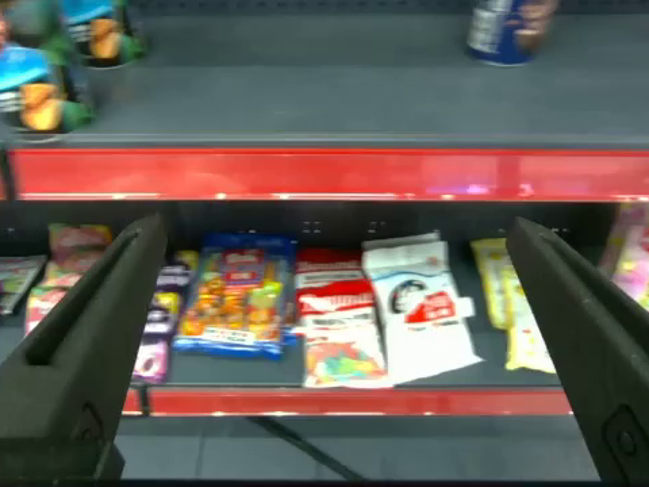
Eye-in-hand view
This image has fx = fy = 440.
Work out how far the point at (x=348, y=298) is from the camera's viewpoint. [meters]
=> Maybe 0.693 m.
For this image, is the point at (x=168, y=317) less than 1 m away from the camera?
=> Yes
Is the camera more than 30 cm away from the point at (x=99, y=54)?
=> Yes
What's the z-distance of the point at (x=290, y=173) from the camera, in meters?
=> Approximately 0.348 m.
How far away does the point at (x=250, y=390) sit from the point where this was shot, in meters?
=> Its depth is about 0.632 m.
